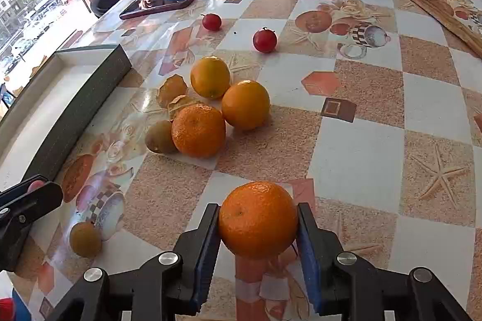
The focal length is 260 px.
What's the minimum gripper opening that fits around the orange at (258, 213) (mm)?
Somewhere near 32 millimeters.
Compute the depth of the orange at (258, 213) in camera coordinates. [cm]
It's about 9.6 centimeters away.
